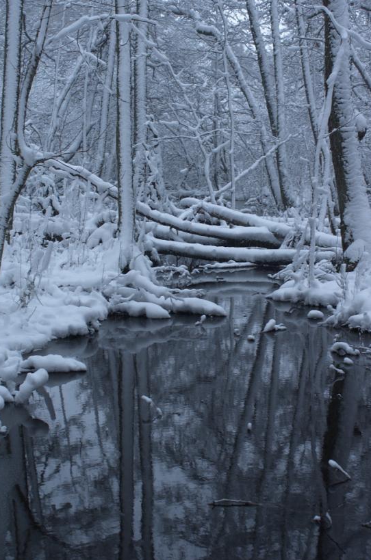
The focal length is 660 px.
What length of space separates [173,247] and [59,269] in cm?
300

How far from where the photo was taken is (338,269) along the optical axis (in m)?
9.85

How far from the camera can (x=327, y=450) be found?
4.23 m

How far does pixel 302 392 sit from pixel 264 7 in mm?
15109

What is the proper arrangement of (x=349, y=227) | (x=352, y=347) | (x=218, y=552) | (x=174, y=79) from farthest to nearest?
(x=174, y=79), (x=349, y=227), (x=352, y=347), (x=218, y=552)

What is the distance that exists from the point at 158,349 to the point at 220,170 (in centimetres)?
2185

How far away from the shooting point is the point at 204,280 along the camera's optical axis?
460 inches

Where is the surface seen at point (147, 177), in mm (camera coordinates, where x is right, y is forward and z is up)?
(-729, 12607, 1972)

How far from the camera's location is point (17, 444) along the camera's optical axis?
4.28 m

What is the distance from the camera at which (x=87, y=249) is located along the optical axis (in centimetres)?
999

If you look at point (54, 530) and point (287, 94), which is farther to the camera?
point (287, 94)

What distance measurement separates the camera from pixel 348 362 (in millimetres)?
6138

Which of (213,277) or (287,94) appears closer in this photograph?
(213,277)

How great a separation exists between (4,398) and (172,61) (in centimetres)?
1623

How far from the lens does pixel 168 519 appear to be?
3.35m

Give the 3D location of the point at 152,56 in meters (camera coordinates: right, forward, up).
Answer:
(-0.82, 16.37, 5.62)

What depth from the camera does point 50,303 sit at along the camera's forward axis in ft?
24.7

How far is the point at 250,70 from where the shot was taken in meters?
21.5

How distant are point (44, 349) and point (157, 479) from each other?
10.4 feet

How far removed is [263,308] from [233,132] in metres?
7.26

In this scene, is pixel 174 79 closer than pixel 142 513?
No

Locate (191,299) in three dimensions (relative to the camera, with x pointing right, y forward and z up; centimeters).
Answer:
(8, 851, -25)

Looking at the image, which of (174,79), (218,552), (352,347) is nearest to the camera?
(218,552)
